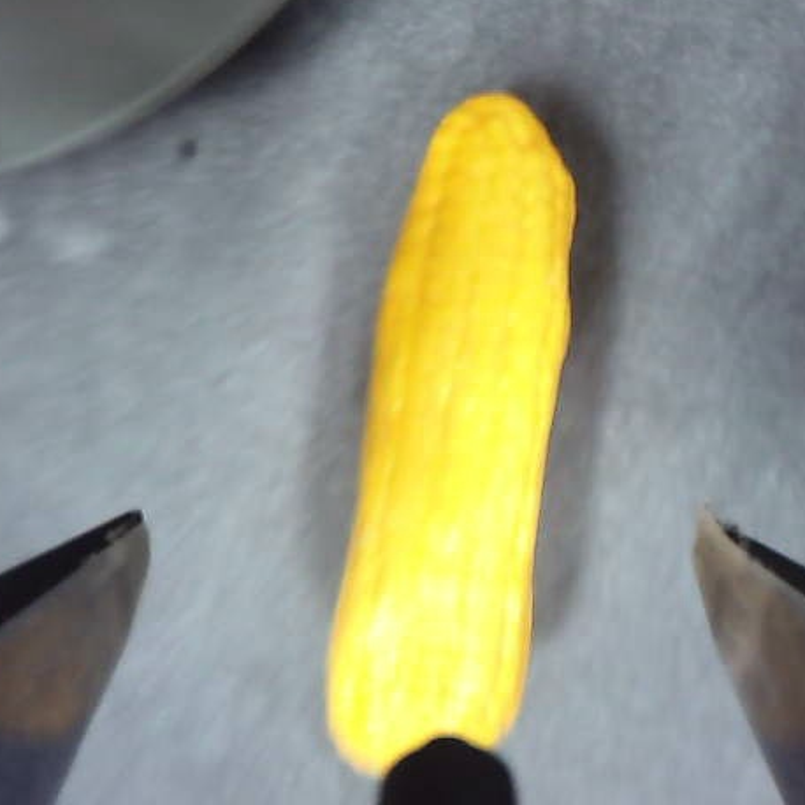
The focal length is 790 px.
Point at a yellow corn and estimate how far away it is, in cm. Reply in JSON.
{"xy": [433, 621], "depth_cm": 14.9}
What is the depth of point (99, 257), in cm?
19.0
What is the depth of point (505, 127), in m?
0.152
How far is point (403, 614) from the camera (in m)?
0.149
